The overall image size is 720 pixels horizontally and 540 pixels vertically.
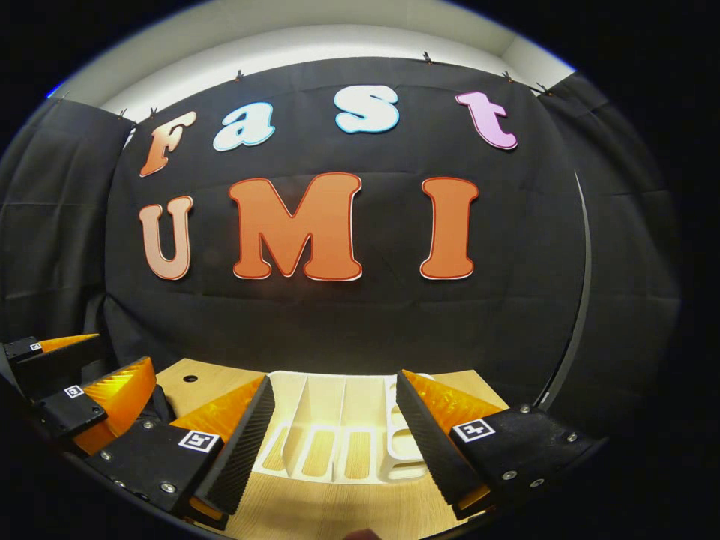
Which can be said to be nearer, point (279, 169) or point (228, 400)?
point (228, 400)

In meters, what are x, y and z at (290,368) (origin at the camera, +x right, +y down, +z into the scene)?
(-0.208, 0.351, 0.672)

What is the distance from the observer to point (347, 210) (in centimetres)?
57.8

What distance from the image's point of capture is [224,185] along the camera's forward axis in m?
0.580

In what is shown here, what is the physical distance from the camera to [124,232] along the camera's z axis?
1.961 ft

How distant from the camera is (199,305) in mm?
638

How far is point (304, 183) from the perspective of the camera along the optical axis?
57.6cm

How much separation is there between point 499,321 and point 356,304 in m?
0.437

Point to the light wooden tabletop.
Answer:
(322, 510)

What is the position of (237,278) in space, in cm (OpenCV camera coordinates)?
(-34.6, 2.7, 62.0)

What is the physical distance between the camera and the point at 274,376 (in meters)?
0.434

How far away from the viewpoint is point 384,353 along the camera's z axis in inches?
25.70

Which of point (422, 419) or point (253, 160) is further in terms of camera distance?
point (253, 160)

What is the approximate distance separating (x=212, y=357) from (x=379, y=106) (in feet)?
3.527

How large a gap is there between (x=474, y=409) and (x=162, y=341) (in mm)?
1036

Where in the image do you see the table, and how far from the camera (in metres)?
(189,395), 0.492 metres

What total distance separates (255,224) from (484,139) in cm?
73.2

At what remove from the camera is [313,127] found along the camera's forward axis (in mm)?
564

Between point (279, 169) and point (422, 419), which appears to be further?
point (279, 169)
